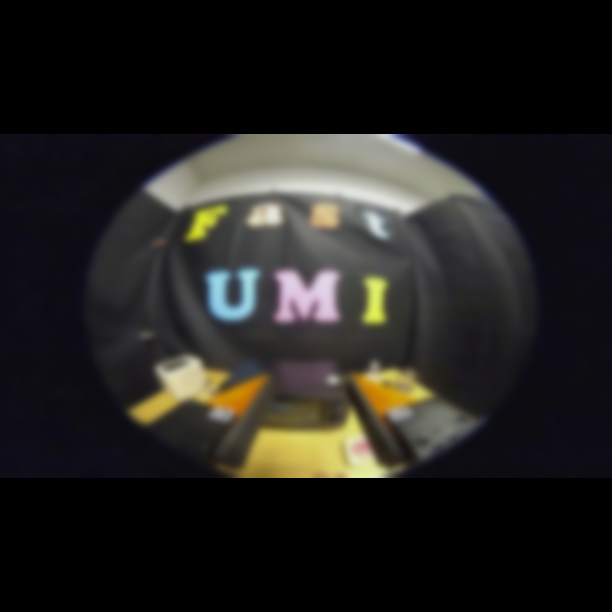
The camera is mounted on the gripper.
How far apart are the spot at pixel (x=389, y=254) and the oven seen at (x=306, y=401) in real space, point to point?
114.2 centimeters
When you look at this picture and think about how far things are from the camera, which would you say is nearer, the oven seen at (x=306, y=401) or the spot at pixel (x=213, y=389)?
the oven seen at (x=306, y=401)
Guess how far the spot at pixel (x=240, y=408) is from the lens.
7.5 centimeters
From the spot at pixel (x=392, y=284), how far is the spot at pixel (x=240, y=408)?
110.4 centimeters
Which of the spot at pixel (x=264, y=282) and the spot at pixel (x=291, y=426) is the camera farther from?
the spot at pixel (x=264, y=282)
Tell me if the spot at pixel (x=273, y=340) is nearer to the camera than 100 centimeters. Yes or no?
yes
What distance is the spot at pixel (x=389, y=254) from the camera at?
96.7 centimeters
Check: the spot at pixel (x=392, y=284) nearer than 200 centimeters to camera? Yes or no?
yes
